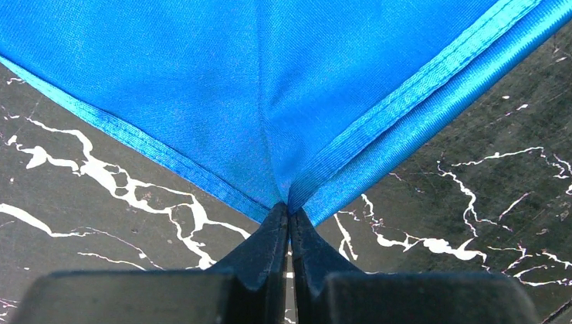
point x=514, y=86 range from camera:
12 cm
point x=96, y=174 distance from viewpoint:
15 cm
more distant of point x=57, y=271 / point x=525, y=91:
Point x=57, y=271
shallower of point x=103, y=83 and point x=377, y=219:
Point x=103, y=83
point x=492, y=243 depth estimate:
16 cm
